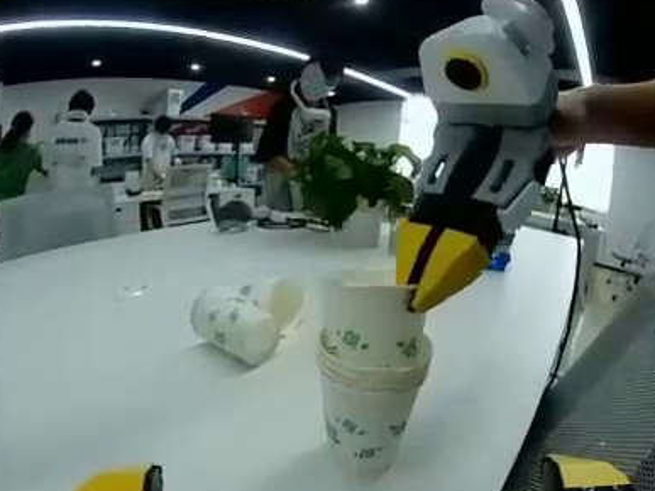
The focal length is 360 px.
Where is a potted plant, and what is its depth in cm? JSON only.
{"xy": [351, 182], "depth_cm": 83.1}
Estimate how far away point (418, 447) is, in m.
0.266
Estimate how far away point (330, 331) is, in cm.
20.4
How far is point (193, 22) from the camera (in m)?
2.942
